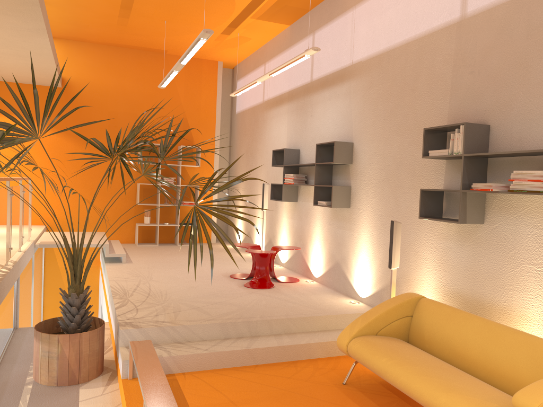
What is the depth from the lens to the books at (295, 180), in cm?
679.2
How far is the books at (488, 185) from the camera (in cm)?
348.0
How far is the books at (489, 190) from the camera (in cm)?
347.6
